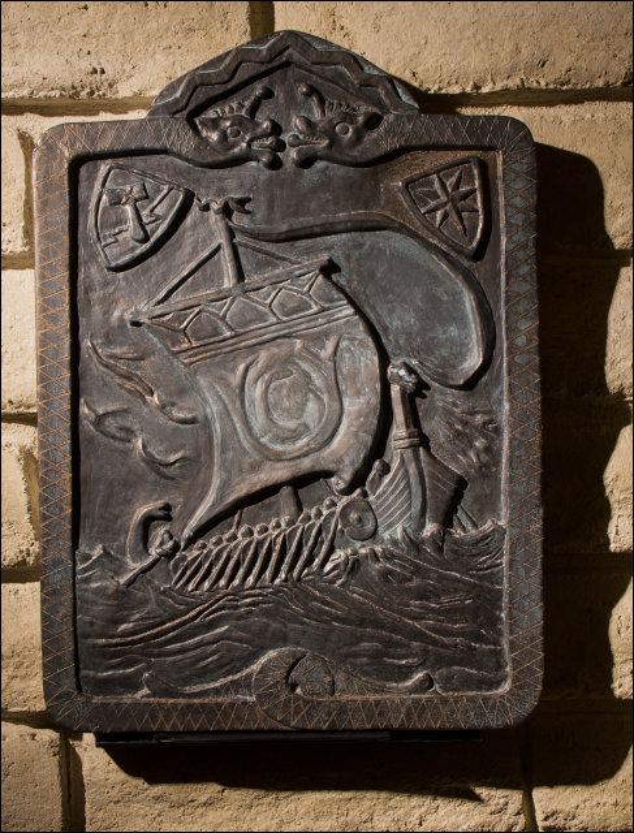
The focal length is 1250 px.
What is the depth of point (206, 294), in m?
1.063
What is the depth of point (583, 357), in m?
1.121
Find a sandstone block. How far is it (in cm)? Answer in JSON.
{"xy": [303, 788], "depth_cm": 112.1}
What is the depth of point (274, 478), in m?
1.054
